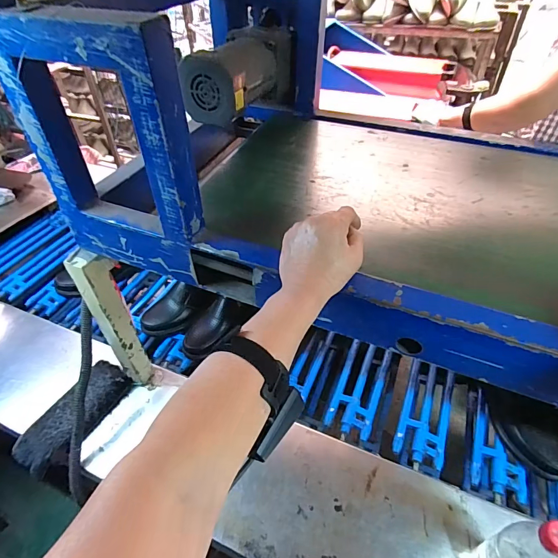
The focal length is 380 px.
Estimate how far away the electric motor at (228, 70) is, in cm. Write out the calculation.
Edge pixels: (178, 74), (290, 74)
Actual span ≈ 19.9 cm
Span in the image = 290 − 178 = 112 px
Distance = focal length × actual span ÷ span in the image = 380 × 19.9 ÷ 112 = 67.5 cm
